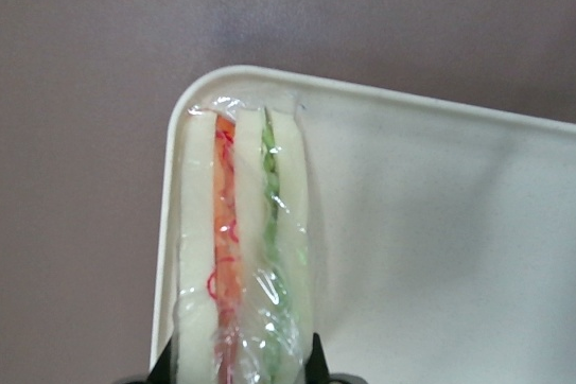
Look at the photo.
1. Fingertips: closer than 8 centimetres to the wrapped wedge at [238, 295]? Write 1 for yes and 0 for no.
1
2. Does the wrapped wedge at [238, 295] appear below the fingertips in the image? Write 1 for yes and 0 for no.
0
